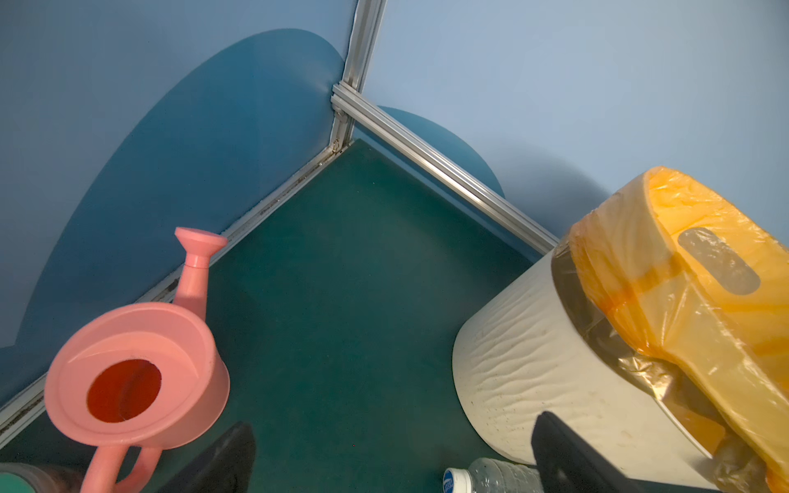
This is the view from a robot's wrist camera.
[request] If the white cap at <456, 476> and the pink watering can at <165, 391> were towed in a line straight toward the camera, would the white cap at <456, 476> be in front?
[reply] no
[request] Suppose the pink watering can at <165, 391> is dragged straight away from the white cap at <456, 476>. Which way does it move in the camera's view, left or right?
[reply] left
[request] If x runs from the photo's left edge rightward, is the pink watering can at <165, 391>'s x minus the white cap at <456, 476>'s x positive?
[reply] no
[request] Suppose we store range-from-camera for the white cap at <456, 476> and the pink watering can at <165, 391>. Which gets the minimum of the two ranges, the white cap at <456, 476> or the pink watering can at <165, 391>?
[reply] the pink watering can
